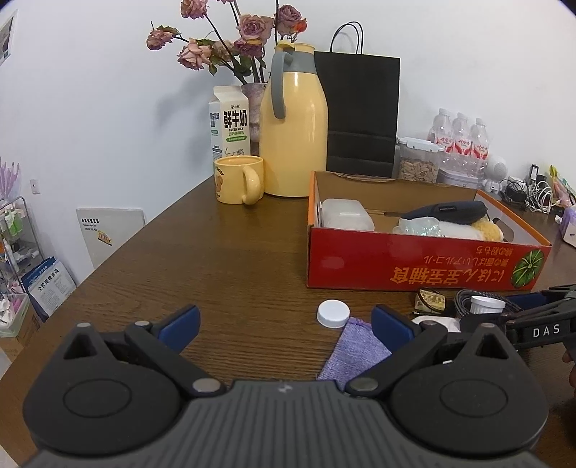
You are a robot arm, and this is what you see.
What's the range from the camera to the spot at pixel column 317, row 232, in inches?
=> About 9.6 in.
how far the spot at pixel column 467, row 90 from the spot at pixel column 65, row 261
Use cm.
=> About 195.3 cm.
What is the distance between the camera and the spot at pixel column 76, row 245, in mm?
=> About 1065 mm.
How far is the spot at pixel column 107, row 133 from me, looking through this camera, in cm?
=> About 77.6 cm.
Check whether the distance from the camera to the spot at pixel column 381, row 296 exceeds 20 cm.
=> Yes.
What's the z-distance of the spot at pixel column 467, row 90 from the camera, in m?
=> About 0.561 m.
